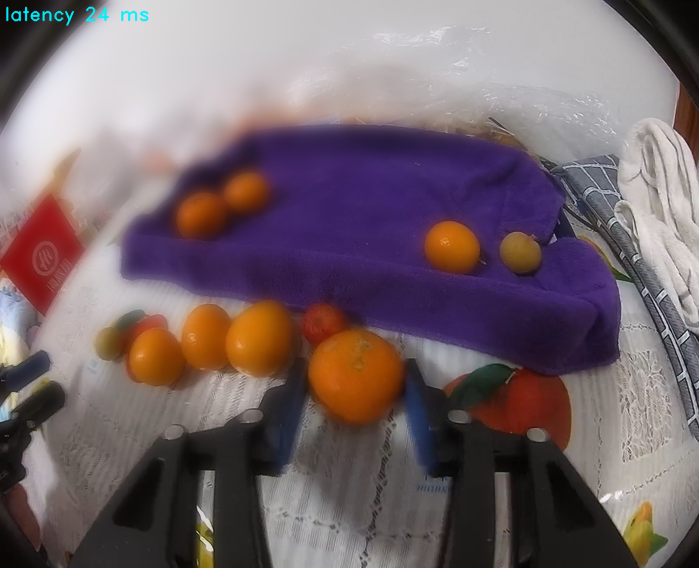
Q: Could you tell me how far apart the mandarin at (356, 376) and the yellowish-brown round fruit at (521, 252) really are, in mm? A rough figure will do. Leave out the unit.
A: 124
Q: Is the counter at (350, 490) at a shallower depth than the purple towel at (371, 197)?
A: Yes
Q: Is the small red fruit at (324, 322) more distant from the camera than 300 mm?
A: No
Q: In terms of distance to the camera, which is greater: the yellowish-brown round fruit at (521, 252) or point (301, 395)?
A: yellowish-brown round fruit at (521, 252)
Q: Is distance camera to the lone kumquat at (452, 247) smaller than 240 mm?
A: Yes
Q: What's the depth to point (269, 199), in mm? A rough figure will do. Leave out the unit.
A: 220
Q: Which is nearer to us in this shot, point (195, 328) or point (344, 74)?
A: point (195, 328)
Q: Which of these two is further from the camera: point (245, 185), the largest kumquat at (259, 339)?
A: point (245, 185)
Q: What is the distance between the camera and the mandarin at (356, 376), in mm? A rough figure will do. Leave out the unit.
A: 98
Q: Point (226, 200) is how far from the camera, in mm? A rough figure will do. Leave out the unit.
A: 195
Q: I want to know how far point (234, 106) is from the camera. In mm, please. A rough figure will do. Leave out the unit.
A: 269
